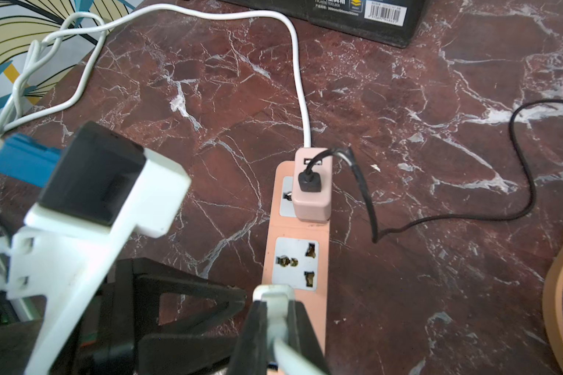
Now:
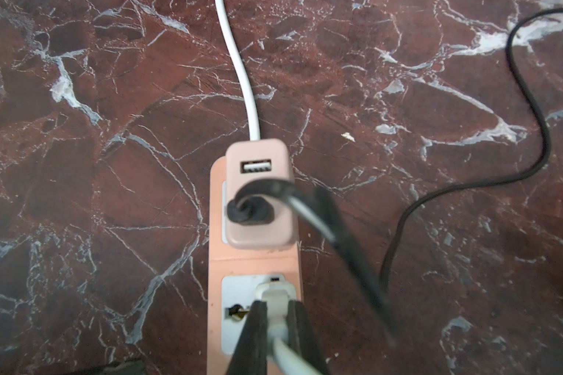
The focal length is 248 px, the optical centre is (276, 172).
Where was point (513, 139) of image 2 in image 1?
[505, 190]
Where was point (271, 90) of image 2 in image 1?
[323, 126]
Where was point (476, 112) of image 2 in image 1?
[478, 165]
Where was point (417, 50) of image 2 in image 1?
[437, 114]
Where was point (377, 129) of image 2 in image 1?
[399, 165]
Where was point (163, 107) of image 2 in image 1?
[245, 126]
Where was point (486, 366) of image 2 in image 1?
[459, 352]
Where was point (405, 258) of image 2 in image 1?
[406, 261]
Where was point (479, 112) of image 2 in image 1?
[481, 166]
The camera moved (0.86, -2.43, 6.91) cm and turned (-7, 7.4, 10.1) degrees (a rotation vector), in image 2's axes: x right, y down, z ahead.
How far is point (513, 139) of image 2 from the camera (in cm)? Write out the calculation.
In image 1: (505, 190)
Lens distortion: small
With the camera's turn undone = (505, 190) rotated by (7, -7.4, -10.1) degrees = (450, 125)
Disparity in x = 450 − 513 = -63 px
Pixels from centre = 450 − 276 = 174 px
Depth = (focal length × move right − pixels from centre × move ahead) / disparity = (248 × 0.86 − 174 × 6.91) / (-63) = (213.28 − 1202.34) / (-63) = -989.06 / (-63) = 15.7 cm
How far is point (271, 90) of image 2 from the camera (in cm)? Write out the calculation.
In image 1: (323, 126)
Lens distortion: small
With the camera's turn undone = (323, 126) rotated by (7, -7.4, -10.1) degrees = (280, 90)
Disparity in x = 280 − 271 = 9 px, too small to triangulate
Estimated depth ≈ 19.2 cm
